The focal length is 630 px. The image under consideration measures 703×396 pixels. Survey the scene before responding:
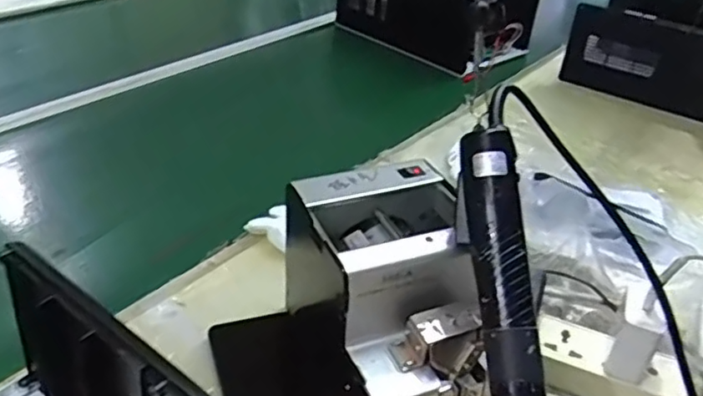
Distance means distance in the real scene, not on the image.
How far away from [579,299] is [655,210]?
0.255 metres

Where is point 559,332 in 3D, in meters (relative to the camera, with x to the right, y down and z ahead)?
(0.173, 0.111, 0.540)

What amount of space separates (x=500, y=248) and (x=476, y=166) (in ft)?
0.188

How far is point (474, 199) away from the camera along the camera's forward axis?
0.432m

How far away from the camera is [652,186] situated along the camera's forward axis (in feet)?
2.686

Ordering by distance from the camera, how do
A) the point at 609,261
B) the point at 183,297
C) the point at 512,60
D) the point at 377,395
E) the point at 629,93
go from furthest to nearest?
the point at 512,60 → the point at 629,93 → the point at 609,261 → the point at 183,297 → the point at 377,395

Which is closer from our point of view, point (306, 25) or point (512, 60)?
point (512, 60)

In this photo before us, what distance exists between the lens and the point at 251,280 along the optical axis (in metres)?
0.597

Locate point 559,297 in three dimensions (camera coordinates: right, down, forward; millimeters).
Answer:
(188, 90, 588)

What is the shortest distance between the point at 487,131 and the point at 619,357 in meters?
0.222

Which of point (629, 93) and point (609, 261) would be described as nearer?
point (609, 261)

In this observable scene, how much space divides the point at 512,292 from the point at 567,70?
29.17 inches

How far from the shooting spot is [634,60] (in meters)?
0.984

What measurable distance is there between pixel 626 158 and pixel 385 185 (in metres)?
0.495

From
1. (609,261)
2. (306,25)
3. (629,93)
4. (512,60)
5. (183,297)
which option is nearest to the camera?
(183,297)

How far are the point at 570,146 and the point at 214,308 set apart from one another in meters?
0.570

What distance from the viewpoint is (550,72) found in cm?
106.4

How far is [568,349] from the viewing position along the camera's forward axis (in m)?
0.525

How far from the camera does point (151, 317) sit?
0.544 metres

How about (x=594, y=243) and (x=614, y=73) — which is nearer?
(x=594, y=243)

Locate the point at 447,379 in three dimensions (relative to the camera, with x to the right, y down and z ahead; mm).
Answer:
(65, 123, 438)

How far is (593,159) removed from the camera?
0.845 metres

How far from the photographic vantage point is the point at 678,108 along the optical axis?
38.26 inches
